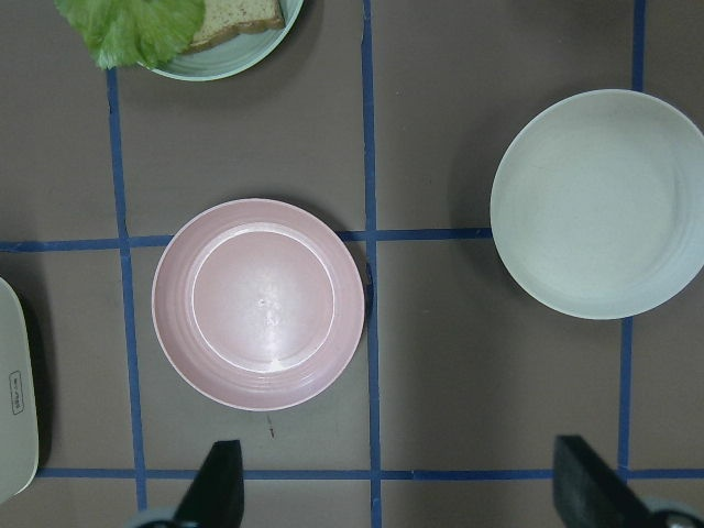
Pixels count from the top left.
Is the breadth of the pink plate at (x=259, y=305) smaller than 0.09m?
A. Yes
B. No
B.
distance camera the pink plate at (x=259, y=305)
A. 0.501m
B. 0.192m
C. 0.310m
A.
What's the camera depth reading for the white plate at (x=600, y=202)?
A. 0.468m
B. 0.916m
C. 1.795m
A.
